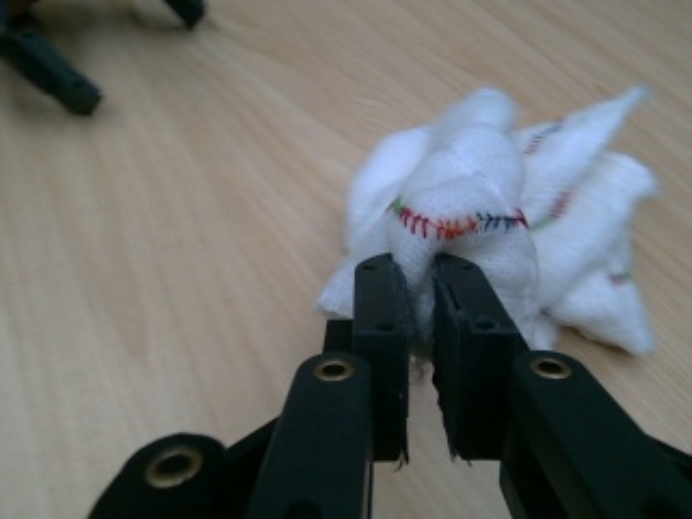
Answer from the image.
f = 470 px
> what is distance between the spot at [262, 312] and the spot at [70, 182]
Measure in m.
0.121 metres
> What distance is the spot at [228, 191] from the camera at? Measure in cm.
23.4 centimetres
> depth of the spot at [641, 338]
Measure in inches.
7.0 inches
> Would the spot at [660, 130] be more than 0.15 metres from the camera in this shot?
yes
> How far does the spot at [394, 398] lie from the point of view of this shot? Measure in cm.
7.6 centimetres
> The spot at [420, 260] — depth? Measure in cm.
10.7 centimetres
